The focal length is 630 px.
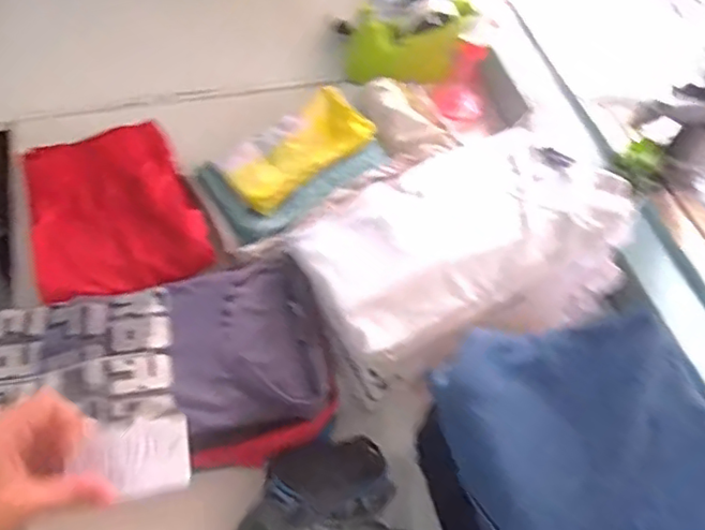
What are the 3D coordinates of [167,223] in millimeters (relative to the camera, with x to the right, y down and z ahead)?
(-216, -48, 740)

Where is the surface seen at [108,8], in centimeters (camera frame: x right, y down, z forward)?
(-40.6, -42.8, 105.5)

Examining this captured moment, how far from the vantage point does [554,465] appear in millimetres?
532

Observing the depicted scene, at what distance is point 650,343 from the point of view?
1.886ft

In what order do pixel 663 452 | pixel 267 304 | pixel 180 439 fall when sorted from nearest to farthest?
1. pixel 180 439
2. pixel 663 452
3. pixel 267 304

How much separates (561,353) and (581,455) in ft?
0.288

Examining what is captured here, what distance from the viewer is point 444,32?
923 mm

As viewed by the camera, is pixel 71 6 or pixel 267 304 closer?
pixel 267 304

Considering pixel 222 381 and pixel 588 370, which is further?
pixel 222 381

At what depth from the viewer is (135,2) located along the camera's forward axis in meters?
1.076

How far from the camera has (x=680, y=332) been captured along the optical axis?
0.738 meters

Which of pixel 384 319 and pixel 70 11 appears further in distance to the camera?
pixel 70 11

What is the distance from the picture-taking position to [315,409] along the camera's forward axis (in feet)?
2.013

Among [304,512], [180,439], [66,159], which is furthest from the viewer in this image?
[66,159]

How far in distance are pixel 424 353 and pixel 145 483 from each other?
0.329 m

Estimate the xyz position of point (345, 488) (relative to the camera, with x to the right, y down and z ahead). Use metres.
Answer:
(-0.007, 0.215, 0.610)

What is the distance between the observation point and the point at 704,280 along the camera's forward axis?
29.66 inches

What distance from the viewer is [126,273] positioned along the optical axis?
731 millimetres

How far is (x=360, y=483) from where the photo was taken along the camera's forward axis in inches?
24.06

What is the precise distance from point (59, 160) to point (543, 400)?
2.122ft

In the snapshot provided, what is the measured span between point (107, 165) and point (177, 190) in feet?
0.316

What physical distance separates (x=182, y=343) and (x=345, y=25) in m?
0.626

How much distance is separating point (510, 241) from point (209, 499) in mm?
401
